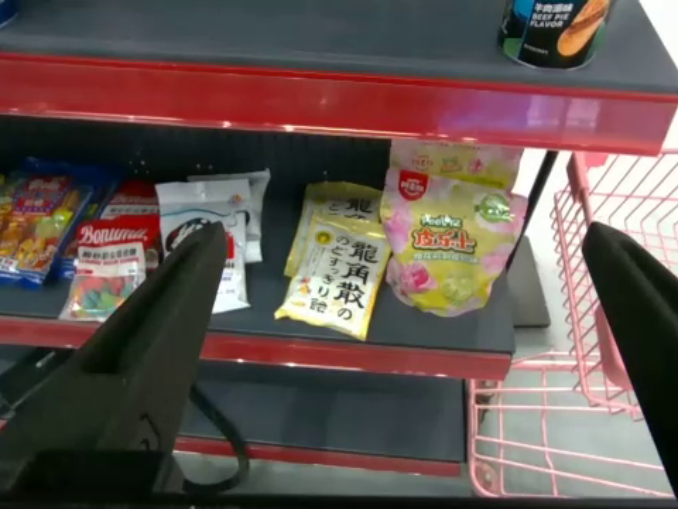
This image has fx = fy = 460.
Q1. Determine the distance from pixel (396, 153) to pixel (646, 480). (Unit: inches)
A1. Somewhere around 36.2 in.

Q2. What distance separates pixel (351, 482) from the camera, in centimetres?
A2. 97.6 cm, roughly.

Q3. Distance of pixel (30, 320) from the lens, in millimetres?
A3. Pixel (30, 320) sits about 684 mm away.

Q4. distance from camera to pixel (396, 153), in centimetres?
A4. It's roughly 60.2 cm from the lens.

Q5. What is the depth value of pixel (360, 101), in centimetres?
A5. Around 30.7 cm.

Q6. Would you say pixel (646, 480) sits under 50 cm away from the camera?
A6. No.

